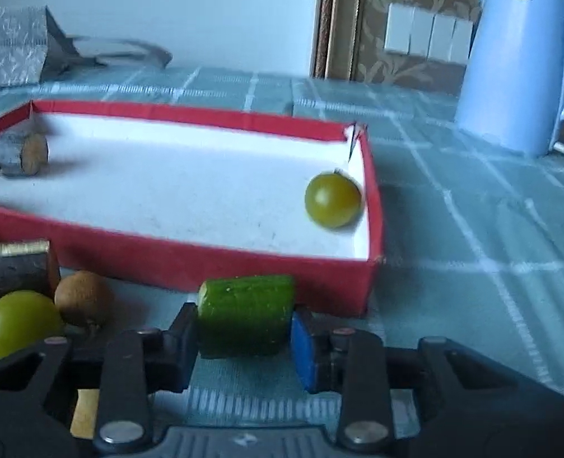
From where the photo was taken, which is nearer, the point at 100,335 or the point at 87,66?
the point at 100,335

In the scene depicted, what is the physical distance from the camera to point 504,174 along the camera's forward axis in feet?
1.30

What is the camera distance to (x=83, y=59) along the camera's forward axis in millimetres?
606

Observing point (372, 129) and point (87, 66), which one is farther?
point (87, 66)

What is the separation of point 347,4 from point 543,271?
1.929ft

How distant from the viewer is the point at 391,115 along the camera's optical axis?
51.2 cm

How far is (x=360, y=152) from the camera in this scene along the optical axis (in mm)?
312

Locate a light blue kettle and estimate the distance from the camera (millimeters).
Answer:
[522, 66], 433 millimeters

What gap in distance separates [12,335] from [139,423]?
11.0cm

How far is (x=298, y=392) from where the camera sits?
0.16 meters

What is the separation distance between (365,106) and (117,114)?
321mm

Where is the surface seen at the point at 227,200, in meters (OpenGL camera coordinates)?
(-0.037, 0.020, -0.283)

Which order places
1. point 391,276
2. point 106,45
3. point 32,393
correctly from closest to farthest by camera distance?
point 32,393 < point 391,276 < point 106,45

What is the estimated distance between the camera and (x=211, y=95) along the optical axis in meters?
0.50

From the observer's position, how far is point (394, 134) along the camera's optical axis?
0.45 m

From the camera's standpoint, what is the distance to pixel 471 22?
67.3cm

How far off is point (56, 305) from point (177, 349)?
99 millimetres

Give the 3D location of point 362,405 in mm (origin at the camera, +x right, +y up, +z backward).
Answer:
(14, -30, -67)
